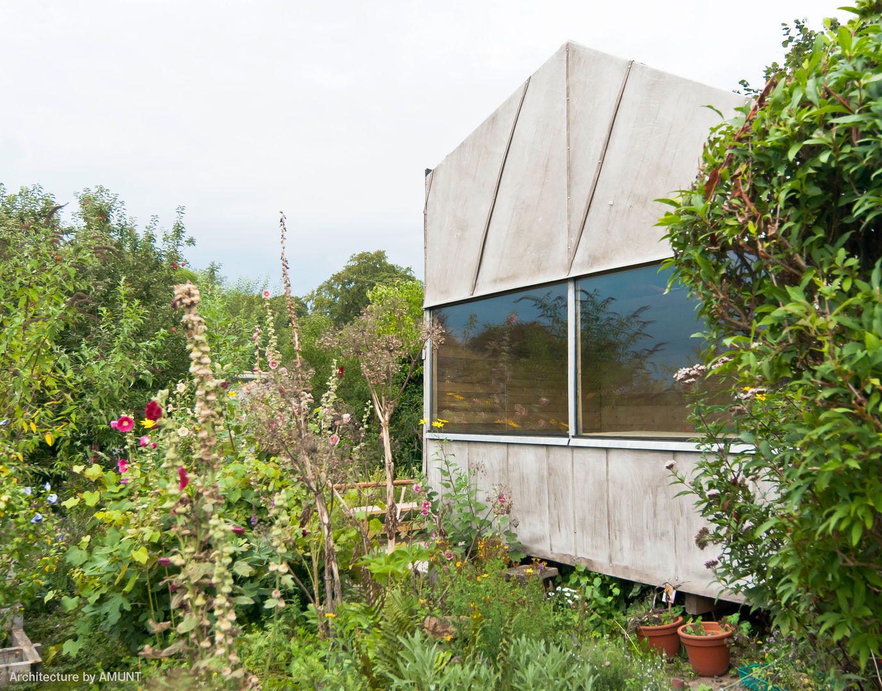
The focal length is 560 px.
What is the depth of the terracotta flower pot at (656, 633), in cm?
348.6
